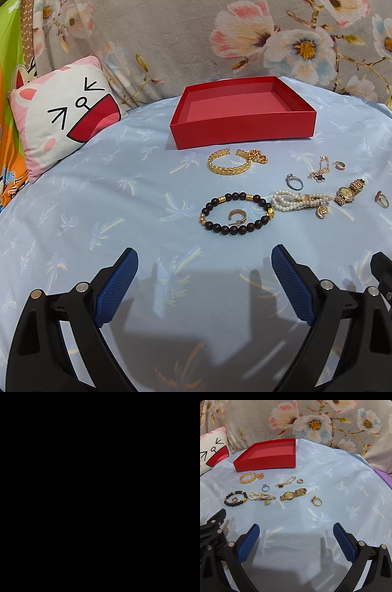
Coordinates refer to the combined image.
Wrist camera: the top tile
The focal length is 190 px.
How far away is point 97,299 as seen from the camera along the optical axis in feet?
0.211

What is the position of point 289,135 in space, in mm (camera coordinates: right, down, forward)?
(154, -100, 265)

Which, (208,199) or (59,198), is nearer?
(208,199)

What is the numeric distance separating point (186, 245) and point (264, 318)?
0.093 meters

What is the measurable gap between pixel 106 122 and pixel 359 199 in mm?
597

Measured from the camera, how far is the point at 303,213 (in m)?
0.166

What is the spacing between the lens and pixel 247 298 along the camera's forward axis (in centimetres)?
11.8

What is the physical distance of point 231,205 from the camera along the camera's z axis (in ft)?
0.635

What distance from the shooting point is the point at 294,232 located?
0.152m

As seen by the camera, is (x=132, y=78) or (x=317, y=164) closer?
(x=317, y=164)

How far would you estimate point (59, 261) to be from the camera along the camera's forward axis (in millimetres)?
167

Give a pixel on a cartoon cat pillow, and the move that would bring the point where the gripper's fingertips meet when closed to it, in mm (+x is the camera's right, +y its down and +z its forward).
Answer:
(64,118), offset (-366, -246, 251)

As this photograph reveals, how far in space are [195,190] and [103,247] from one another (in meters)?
0.126

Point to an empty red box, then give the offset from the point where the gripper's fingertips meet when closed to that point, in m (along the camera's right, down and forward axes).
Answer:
(242, 130), offset (0.067, -0.137, 0.139)

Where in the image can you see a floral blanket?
[264,39]

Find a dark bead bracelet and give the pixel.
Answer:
(236, 212)

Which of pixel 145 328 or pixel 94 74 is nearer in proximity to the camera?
pixel 145 328

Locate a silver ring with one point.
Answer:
[294, 182]

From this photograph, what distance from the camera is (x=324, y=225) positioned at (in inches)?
5.85

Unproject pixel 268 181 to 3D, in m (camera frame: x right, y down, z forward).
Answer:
(0.086, -0.017, 0.211)

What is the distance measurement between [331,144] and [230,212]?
0.754 ft

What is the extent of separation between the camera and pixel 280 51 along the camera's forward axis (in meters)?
0.347

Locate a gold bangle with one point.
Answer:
(229, 164)
